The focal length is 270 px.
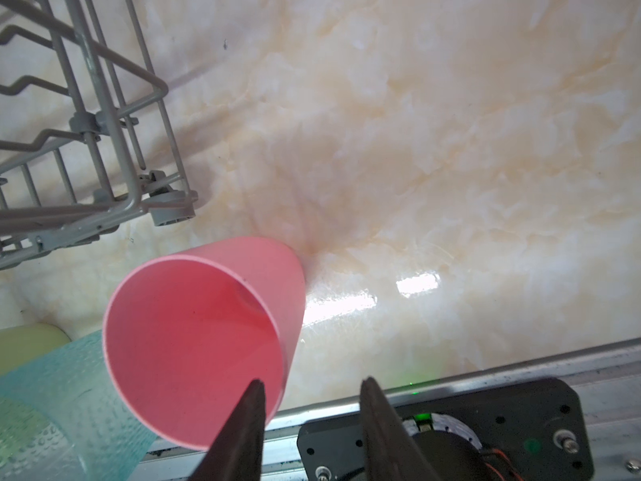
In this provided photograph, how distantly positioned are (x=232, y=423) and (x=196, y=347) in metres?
0.092

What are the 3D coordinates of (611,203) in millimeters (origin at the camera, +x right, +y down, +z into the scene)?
(178, -21, 172)

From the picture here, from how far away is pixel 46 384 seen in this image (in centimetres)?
11.2

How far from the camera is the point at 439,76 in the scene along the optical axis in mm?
171

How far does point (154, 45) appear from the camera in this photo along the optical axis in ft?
0.611

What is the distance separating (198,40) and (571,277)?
0.291 m

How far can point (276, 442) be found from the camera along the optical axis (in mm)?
223

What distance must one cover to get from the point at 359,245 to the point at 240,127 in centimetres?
11.6

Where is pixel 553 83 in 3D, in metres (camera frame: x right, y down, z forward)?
(0.138, -0.087, 0.165)

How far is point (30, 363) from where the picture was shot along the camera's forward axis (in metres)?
0.125

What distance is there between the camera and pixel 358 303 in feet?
0.658

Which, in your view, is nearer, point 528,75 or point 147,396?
point 147,396

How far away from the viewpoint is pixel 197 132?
0.633 feet

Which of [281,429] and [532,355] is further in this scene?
[281,429]

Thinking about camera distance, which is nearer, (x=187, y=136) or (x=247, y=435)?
(x=247, y=435)

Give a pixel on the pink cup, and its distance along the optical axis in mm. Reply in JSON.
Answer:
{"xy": [194, 332], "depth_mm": 154}

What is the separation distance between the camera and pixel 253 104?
0.609 ft

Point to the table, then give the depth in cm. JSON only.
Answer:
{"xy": [469, 166], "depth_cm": 17.8}

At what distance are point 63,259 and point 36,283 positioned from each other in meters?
0.040
